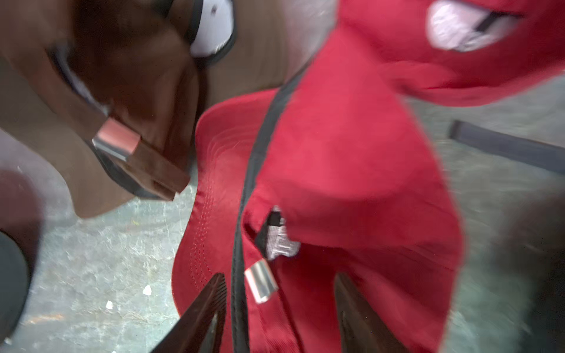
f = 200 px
[request] what's the forward distance to the dark strap located at <495, 146> from the fingertips along the gripper's pointing direction
1) 84.8 centimeters
2) 20.6 centimeters
3) 41.8 centimeters
4) 10.2 centimeters
[reply] 4) 10.2 centimeters
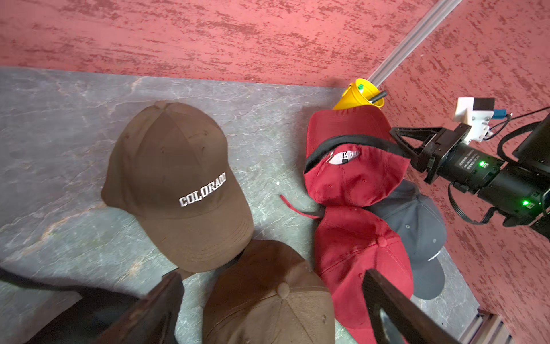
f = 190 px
[request] what's the forward distance to the red cap located at <359, 182> from the fingertips along the gripper's pointing direction
1) 30.7 centimeters
2) 15.9 centimeters
[reply] 1) 30.7 centimeters
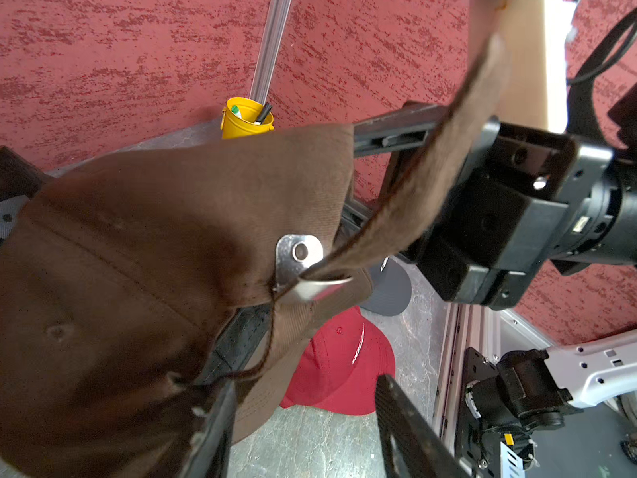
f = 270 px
[request] what's the forward distance to the red cap located at <346, 355> from the fingertips along the gripper's pointing direction
1) 3.9 centimeters
2) 6.4 centimeters
3) 17.3 centimeters
4) 10.5 centimeters
[reply] 3) 17.3 centimeters
